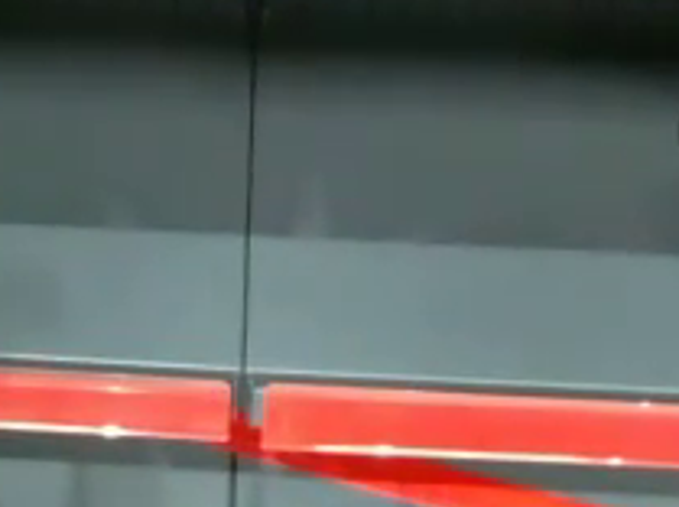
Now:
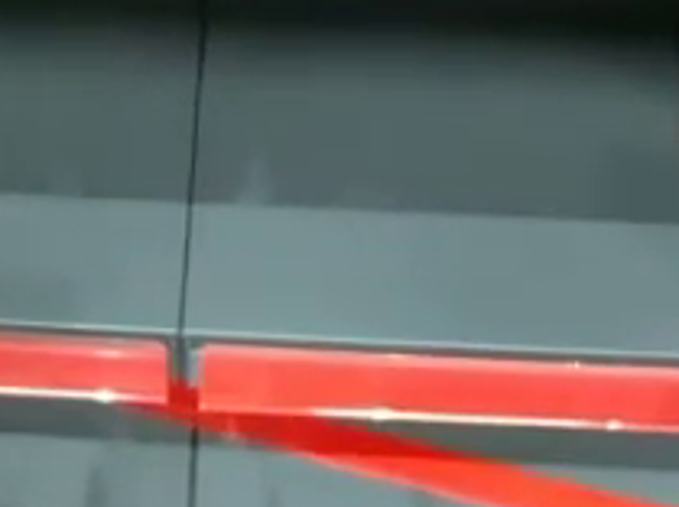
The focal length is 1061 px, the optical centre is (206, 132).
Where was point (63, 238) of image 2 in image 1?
[120, 273]
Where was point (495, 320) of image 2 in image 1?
[562, 357]
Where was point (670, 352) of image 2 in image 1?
out of view
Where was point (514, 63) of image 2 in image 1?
[571, 92]
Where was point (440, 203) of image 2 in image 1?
[501, 236]
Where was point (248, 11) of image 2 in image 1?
[299, 38]
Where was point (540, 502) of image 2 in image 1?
out of view
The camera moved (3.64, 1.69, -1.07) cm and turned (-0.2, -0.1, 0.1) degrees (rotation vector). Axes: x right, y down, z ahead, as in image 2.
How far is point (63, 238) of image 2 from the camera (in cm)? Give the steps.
Match in image 1: (120, 273)
Lens distortion: small
Corrected for the turn = (120, 273) rotated by (0.2, 0.1, -0.1) degrees = (122, 269)
Shift in x = 122 - 63 = 59 px
Pixels from centre = 122 - 206 = -84 px
Depth = (focal length * move right - pixels from centre * move ahead) / shift = (1061 * 3.64 - (-84) * (-1.07)) / 59 = (3862.04 - 89.88) / 59 = 3772.16 / 59 = 63.9 cm
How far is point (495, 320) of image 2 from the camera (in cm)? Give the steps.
Match in image 1: (562, 357)
Lens distortion: small
Corrected for the turn = (562, 357) rotated by (0.2, 0.1, -0.1) degrees = (564, 353)
Shift in x = 564 - 495 = 69 px
Pixels from centre = 564 - 206 = 358 px
Depth = (focal length * move right - pixels from centre * move ahead) / shift = (1061 * 3.64 - 358 * (-1.07)) / 69 = (3862.04 - (-383.06)) / 69 = 4245.1 / 69 = 61.5 cm
